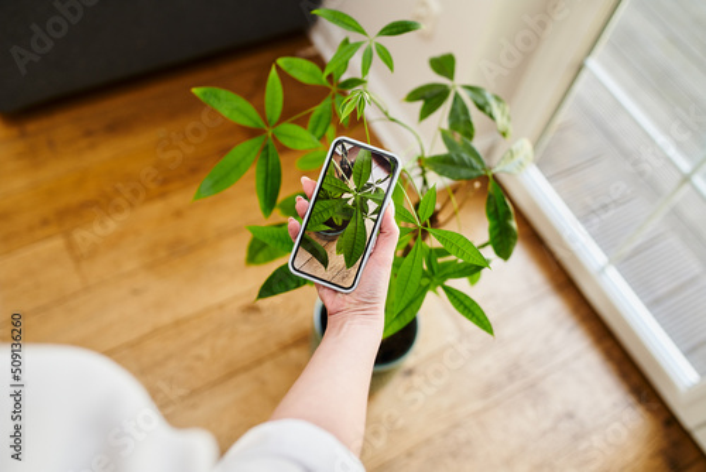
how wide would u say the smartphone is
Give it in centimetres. ~7.9 cm
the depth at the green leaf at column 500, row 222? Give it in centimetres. ~101.4 cm
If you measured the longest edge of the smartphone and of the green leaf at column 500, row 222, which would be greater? the smartphone
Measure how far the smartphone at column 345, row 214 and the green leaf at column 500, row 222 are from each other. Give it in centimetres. ~20.6 cm
